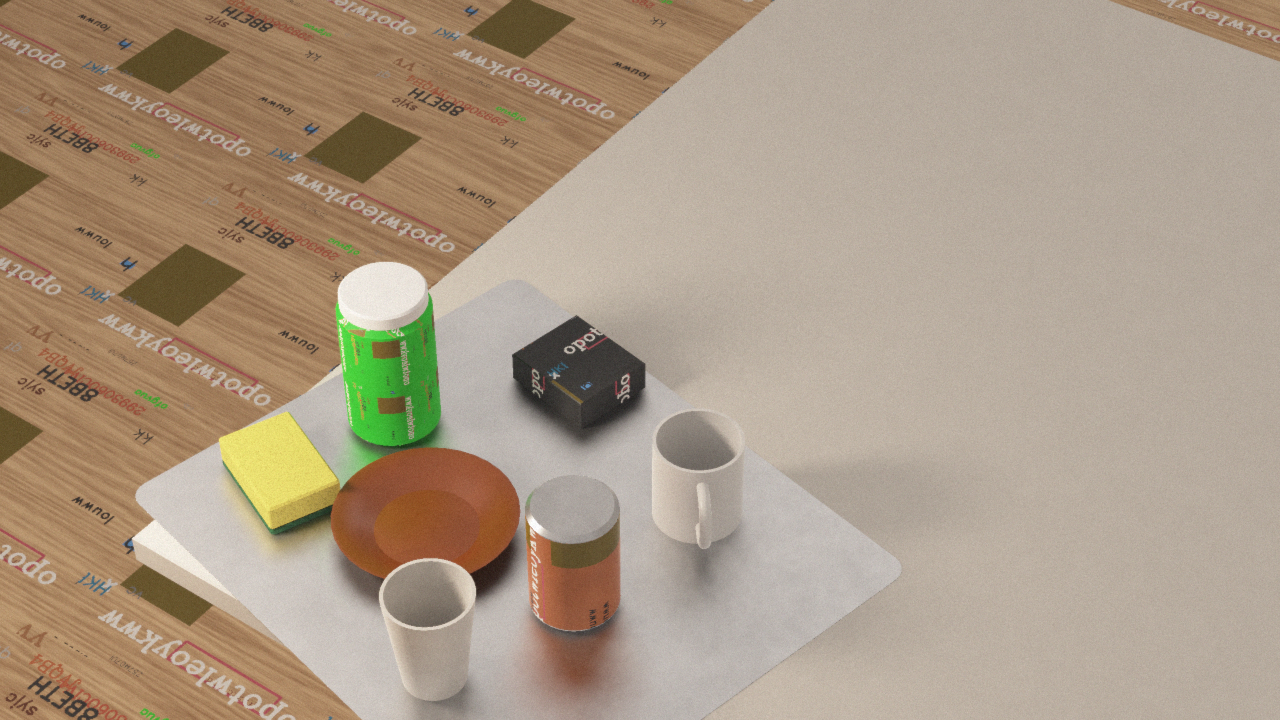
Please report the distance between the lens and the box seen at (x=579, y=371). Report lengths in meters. 2.06 meters
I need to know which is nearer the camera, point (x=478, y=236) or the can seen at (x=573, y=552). the can seen at (x=573, y=552)
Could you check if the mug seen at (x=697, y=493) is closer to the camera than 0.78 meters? no
